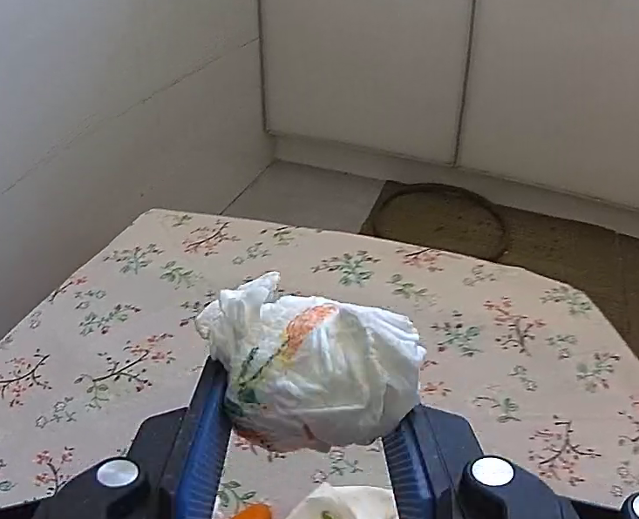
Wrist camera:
the spot at pixel (144, 469) depth estimate ... 77 mm.
the spot at pixel (340, 154) depth estimate ... 1097 mm.
the spot at pixel (488, 419) depth estimate ... 347 mm.
the spot at pixel (546, 67) depth estimate ... 805 mm.
the spot at pixel (427, 464) depth estimate ... 84 mm.
the spot at pixel (356, 259) depth estimate ... 465 mm.
